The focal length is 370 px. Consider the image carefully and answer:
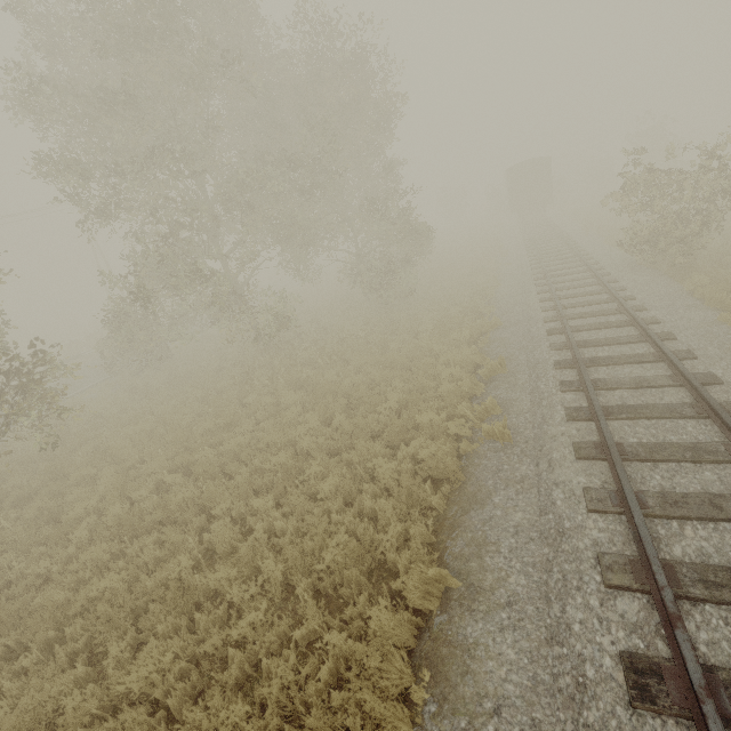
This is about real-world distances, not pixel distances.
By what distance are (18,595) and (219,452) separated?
14.3ft

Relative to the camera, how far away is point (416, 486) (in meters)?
6.38

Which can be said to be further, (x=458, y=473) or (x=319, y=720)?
(x=458, y=473)

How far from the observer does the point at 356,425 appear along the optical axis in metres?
8.82

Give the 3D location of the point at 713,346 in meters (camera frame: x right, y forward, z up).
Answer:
(7.34, 7.72, 0.40)

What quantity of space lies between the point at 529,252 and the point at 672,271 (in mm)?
7791

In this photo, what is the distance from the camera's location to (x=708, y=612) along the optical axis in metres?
3.44

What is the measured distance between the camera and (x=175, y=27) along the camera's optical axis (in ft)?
38.2

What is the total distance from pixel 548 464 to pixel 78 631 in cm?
733

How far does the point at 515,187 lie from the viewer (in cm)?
3189

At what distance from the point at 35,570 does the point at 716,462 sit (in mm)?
11639

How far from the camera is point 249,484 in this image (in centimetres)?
771

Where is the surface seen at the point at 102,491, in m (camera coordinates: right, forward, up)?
(-6.58, 9.14, -3.16)

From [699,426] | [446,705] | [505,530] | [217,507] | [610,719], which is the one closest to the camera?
[610,719]

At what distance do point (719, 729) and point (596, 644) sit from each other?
90 cm

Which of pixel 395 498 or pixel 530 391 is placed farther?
pixel 530 391

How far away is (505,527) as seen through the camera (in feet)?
16.4

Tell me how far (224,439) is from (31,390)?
5428 mm

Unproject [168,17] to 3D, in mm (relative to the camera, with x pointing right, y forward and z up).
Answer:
(-6014, 11156, 10616)

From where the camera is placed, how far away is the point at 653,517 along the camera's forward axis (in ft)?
14.5

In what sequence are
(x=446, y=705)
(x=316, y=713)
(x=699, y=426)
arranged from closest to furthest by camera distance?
(x=446, y=705)
(x=316, y=713)
(x=699, y=426)

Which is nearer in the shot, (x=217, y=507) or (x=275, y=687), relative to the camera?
(x=275, y=687)

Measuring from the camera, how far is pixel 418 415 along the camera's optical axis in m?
8.49
